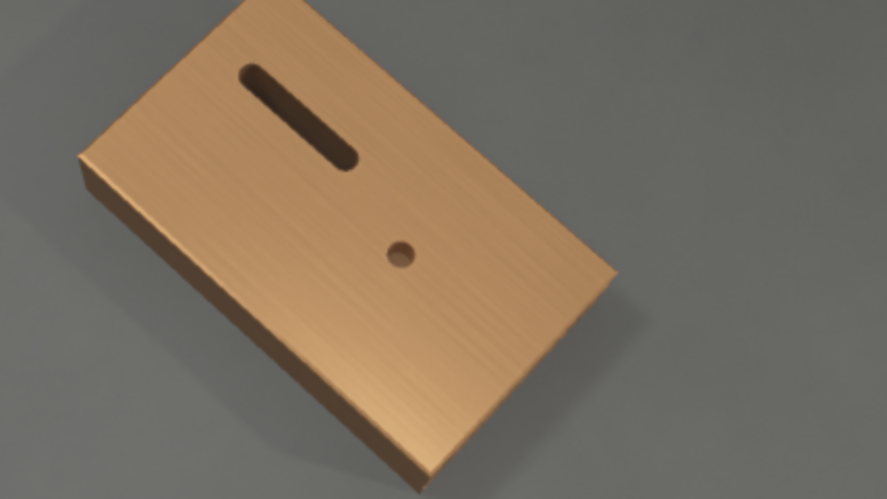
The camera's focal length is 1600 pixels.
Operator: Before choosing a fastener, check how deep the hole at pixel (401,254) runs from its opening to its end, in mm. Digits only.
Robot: 6
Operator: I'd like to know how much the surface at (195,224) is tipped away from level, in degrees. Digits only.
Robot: 0
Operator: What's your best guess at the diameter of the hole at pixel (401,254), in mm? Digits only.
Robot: 5
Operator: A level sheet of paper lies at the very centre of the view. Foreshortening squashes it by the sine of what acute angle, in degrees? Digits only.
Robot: 70
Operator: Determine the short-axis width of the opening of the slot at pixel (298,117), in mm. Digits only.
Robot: 5
